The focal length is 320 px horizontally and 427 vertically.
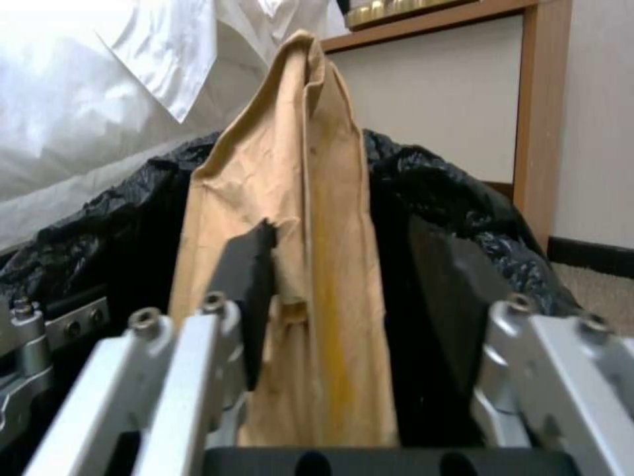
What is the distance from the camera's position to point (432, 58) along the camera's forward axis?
0.41 metres

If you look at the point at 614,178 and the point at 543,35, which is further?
the point at 614,178

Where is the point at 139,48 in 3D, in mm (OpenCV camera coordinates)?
(-227, -180, 406)

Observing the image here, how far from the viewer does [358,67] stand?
1.584 ft

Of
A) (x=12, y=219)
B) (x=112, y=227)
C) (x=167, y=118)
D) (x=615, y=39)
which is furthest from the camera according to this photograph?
(x=615, y=39)

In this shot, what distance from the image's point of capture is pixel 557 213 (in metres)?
0.73

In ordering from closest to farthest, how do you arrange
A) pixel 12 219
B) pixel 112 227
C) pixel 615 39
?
pixel 112 227
pixel 12 219
pixel 615 39

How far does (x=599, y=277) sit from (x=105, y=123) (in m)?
0.94

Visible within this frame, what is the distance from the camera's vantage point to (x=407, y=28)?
1.367 ft

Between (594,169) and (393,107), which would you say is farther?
(594,169)

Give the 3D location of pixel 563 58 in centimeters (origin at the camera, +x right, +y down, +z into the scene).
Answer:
(38.9, -21.3, 51.0)

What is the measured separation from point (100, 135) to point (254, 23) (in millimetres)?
244

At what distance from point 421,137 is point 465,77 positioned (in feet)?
0.28

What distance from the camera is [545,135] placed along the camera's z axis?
0.47 m

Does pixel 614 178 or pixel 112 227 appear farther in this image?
pixel 614 178

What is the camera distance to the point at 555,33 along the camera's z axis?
436 mm

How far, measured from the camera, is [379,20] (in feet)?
1.57

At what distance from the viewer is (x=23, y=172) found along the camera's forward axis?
0.35 metres

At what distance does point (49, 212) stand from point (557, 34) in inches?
26.72

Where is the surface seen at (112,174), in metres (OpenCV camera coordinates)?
(-0.268, -0.062, 0.419)

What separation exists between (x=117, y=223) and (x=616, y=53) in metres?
0.83

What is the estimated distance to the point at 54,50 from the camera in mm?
369

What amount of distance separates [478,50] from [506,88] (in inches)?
1.82
